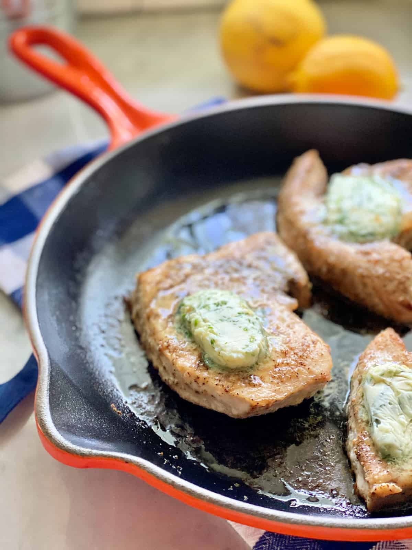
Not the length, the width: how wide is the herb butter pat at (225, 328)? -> 0.035 meters.
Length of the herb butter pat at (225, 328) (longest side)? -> 0.052 meters.
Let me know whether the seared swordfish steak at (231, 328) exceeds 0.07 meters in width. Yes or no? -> Yes.
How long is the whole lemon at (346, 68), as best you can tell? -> 0.072 meters.
